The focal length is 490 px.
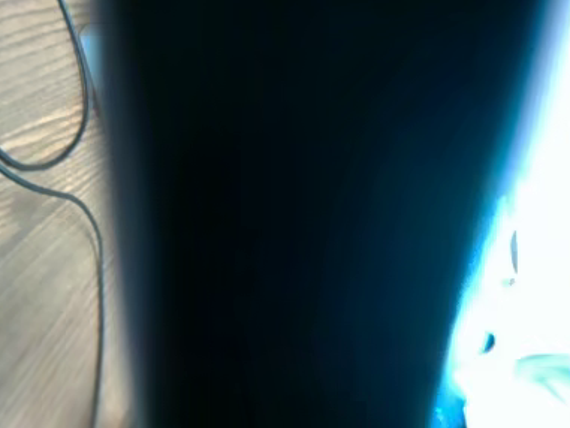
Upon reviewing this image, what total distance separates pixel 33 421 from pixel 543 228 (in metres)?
0.81

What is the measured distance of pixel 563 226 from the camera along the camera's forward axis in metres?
0.85

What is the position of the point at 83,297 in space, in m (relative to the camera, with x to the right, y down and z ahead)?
(-0.198, 0.081, 0.456)

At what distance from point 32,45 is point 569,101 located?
2.472 feet

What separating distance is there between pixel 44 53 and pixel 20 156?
3.90 inches

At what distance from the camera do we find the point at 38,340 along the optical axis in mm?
387

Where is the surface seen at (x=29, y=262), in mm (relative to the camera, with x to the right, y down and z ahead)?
(-208, 40, 376)

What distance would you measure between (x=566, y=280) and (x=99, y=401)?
2.607 feet

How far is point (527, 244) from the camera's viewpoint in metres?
0.87

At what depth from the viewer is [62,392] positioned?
41.7 centimetres

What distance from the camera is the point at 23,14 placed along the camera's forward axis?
14.69 inches

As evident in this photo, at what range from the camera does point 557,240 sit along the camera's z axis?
862 mm

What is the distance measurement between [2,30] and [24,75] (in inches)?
1.49

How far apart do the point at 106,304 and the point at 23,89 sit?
0.779 feet

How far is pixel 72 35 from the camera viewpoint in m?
0.44

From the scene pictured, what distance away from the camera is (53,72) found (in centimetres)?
41.3

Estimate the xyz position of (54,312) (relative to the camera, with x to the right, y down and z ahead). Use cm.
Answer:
(-20.3, 8.7, 40.9)

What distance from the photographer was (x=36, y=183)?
388 millimetres
